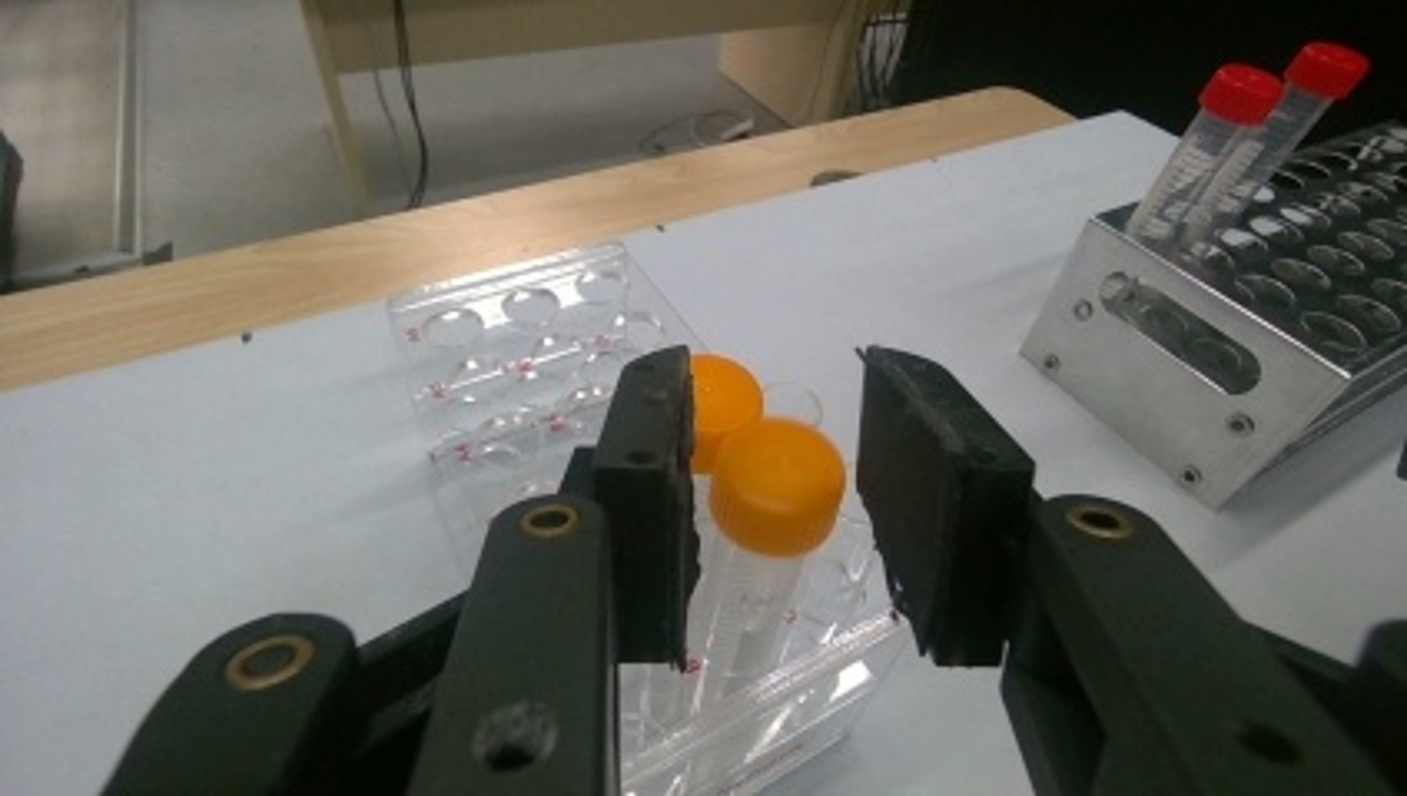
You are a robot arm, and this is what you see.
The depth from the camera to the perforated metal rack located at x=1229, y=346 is 0.253 m.
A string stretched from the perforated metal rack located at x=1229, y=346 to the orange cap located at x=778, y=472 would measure 0.235 m.
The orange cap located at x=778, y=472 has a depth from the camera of 0.100 m.
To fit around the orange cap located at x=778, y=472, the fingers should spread 0.017 m.
